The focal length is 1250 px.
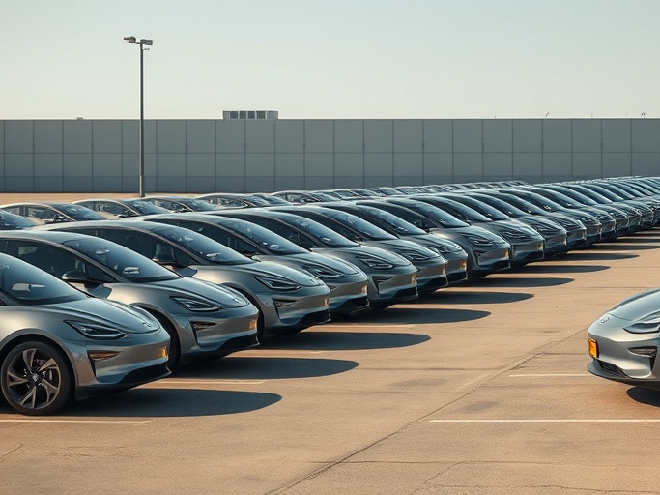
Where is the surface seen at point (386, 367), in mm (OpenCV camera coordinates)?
(570, 1223, 12692)

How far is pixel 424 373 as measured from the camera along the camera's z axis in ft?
40.3

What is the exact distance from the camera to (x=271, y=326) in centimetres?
1383

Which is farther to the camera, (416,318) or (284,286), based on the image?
(416,318)

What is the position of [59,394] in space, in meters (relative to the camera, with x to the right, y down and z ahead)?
(-2.22, 1.21, 10.32)

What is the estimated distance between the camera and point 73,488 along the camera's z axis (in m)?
7.87

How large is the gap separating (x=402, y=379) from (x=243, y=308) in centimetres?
182

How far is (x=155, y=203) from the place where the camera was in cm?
2845

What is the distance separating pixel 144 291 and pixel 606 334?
4603mm

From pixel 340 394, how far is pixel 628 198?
98.4ft

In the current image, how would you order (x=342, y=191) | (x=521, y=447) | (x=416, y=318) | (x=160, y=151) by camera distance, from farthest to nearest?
1. (x=160, y=151)
2. (x=342, y=191)
3. (x=416, y=318)
4. (x=521, y=447)

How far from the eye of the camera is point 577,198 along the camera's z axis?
3364 cm

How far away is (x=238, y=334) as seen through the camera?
12.4 meters

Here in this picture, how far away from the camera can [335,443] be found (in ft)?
29.8

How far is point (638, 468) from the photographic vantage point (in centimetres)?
806

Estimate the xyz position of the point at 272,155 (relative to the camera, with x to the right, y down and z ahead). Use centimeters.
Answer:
(-364, -589, 7988)

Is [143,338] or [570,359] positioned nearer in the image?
[143,338]

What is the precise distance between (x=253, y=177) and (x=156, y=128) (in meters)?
7.00

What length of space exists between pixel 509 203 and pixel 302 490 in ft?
69.4

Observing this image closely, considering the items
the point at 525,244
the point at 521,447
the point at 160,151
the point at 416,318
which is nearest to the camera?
the point at 521,447

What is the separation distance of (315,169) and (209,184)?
681 centimetres

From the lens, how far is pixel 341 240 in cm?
1789

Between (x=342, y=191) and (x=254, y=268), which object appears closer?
(x=254, y=268)
